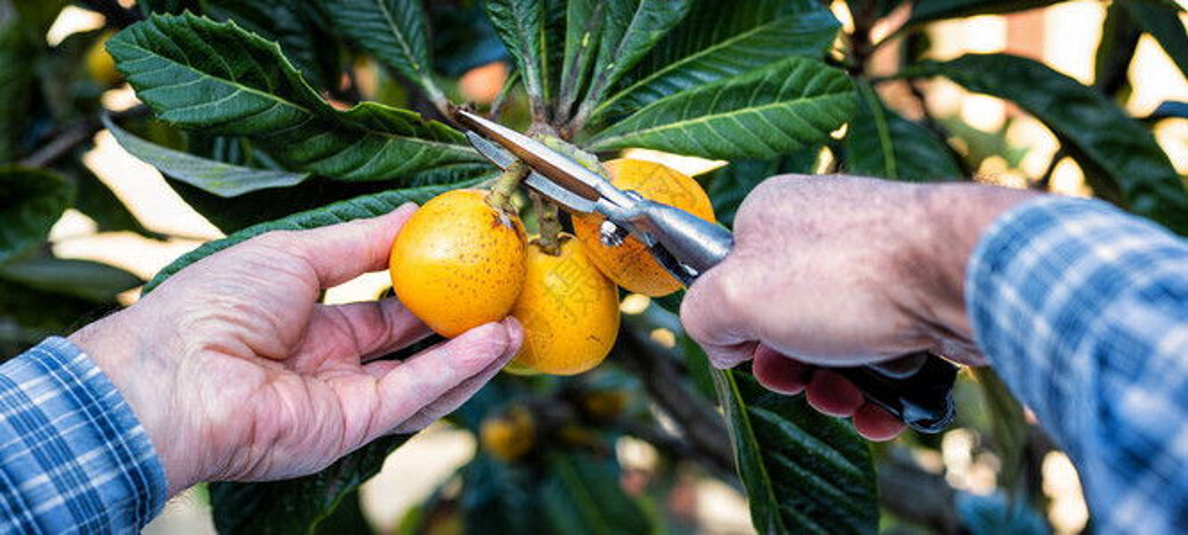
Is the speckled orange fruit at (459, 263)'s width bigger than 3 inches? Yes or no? No
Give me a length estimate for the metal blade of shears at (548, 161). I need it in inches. 2.8 inches
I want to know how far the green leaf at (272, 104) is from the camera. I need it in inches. 17.9 inches
